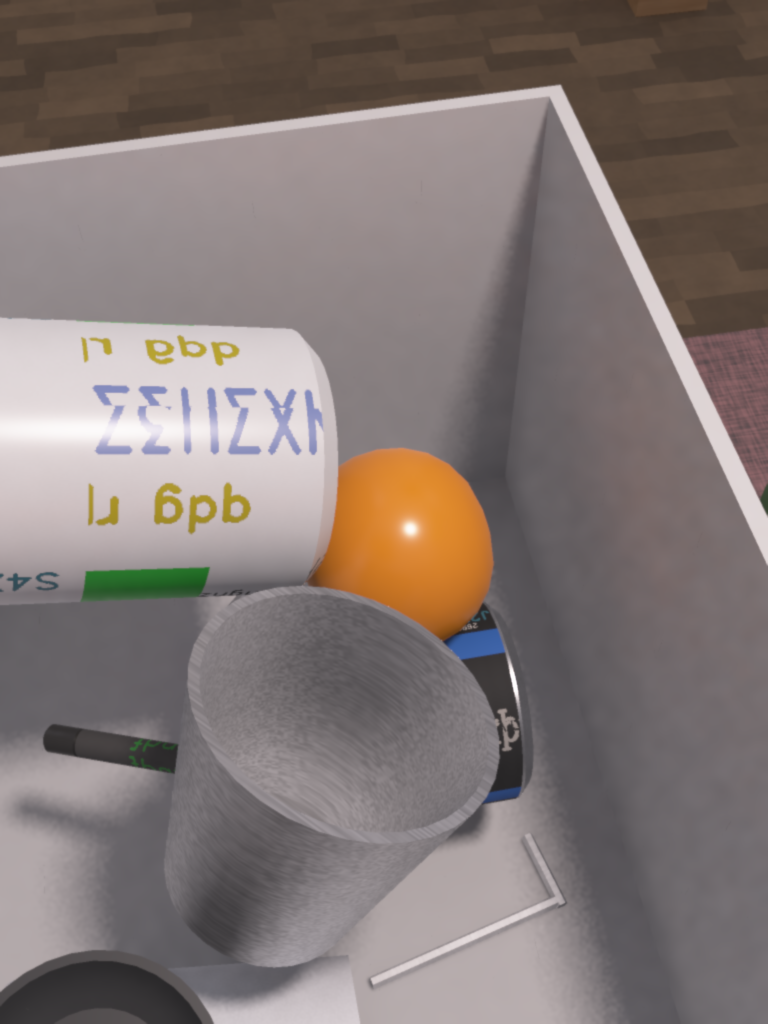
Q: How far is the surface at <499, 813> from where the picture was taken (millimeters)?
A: 474 mm
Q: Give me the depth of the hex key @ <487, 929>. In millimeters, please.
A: 442 mm
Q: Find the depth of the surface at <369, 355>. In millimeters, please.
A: 488 mm
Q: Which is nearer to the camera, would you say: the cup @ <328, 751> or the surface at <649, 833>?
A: The cup @ <328, 751>
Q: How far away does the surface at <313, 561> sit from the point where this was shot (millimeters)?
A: 347 mm
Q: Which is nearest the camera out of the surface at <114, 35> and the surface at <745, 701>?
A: The surface at <745, 701>
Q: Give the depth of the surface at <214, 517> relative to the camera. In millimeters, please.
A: 327 mm
